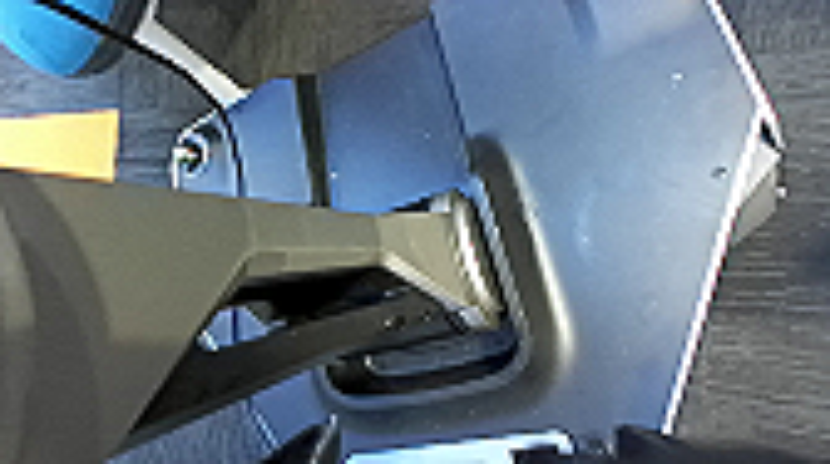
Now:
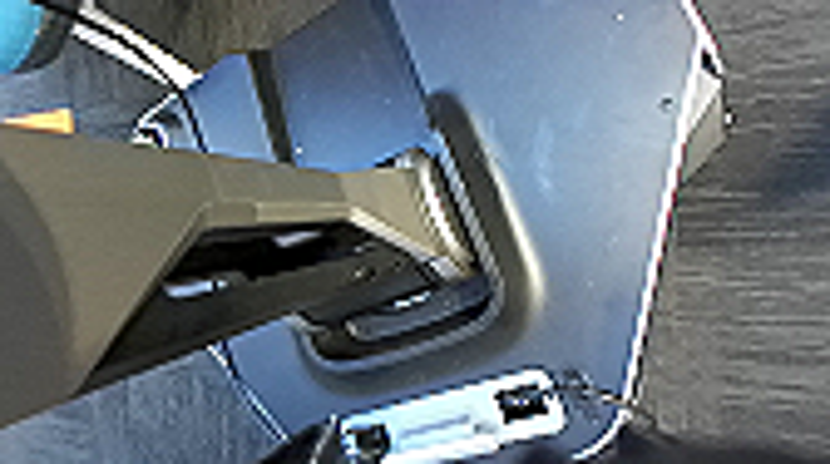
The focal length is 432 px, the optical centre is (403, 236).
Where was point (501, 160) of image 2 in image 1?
[540, 211]
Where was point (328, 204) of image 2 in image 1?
[363, 249]
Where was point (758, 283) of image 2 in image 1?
[798, 360]
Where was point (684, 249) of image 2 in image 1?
[721, 315]
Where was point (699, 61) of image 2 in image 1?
[757, 131]
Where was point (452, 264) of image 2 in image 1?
[481, 314]
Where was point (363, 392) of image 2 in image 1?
[374, 431]
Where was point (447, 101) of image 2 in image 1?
[487, 145]
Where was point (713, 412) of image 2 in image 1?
out of view
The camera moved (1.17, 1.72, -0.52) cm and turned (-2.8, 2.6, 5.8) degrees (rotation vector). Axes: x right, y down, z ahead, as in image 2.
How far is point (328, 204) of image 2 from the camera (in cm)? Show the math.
In image 1: (363, 249)
Lens distortion: small
Corrected for the turn = (363, 249) rotated by (2.8, -2.6, -5.8) degrees = (344, 233)
Disparity in y = 233 - 204 = 29 px
Pixels from centre = 233 - 236 = -3 px
Depth = (focal length * move down - pixels from centre * move ahead) / disparity = (432 * 1.72 - (-3) * (-0.52)) / 29 = (743.04 - 1.56) / 29 = 741.48 / 29 = 25.6 cm
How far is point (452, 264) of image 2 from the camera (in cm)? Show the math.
In image 1: (481, 314)
Lens distortion: small
Corrected for the turn = (481, 314) rotated by (2.8, -2.6, -5.8) degrees = (467, 285)
Disparity in y = 285 - 264 = 21 px
Pixels from centre = 285 - 236 = 49 px
Depth = (focal length * move down - pixels from centre * move ahead) / disparity = (432 * 1.72 - 49 * (-0.52)) / 21 = (743.04 - (-25.48)) / 21 = 768.52 / 21 = 36.6 cm
